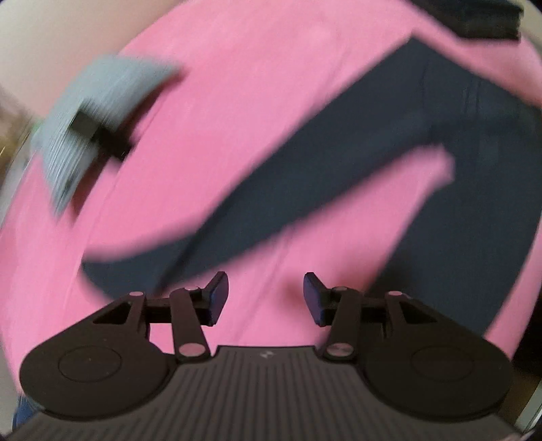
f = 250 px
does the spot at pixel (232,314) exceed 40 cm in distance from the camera nope
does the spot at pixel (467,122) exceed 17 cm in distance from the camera yep
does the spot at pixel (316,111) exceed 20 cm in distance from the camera yep
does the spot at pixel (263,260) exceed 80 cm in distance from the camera nope
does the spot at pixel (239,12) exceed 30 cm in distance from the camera yep
